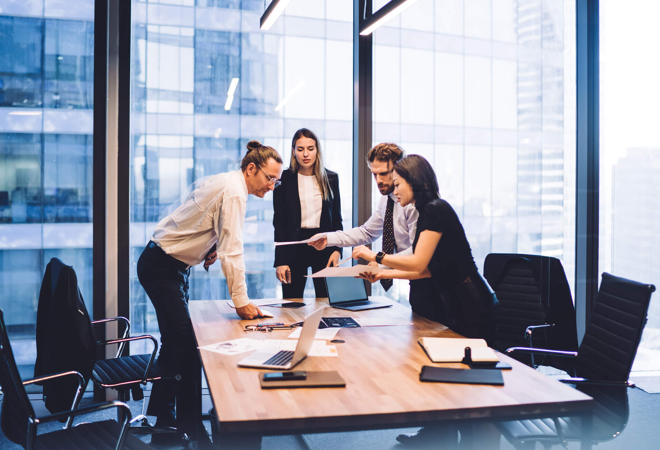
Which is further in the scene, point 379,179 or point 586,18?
point 586,18

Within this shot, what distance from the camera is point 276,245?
3244 mm

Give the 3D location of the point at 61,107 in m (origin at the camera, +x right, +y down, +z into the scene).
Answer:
(-1.94, -0.85, 3.57)

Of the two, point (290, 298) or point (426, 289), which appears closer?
point (426, 289)

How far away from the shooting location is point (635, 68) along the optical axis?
3.64m

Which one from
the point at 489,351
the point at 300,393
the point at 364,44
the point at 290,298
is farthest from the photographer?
the point at 364,44

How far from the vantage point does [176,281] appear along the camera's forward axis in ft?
8.84

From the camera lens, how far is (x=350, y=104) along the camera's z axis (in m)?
4.00

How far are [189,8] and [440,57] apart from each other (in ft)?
6.55

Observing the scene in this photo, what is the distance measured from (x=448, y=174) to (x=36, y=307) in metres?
3.30

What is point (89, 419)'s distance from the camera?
3121 millimetres

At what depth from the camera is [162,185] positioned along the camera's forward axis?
3709 millimetres

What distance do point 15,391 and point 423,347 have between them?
1.43 meters

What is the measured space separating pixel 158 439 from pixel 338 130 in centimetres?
252

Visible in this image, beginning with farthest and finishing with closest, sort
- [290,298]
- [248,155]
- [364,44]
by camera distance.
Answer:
[364,44] > [290,298] > [248,155]

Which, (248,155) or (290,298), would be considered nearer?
(248,155)

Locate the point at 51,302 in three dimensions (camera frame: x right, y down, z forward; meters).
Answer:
(-1.21, 0.34, 2.14)

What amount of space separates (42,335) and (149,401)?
87 cm

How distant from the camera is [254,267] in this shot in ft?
12.8

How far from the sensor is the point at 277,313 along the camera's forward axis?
2.65 meters

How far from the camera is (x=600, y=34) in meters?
3.64

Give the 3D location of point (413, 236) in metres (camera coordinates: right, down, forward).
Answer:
(0.48, 0.07, 2.84)

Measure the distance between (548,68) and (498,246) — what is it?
4.75 feet
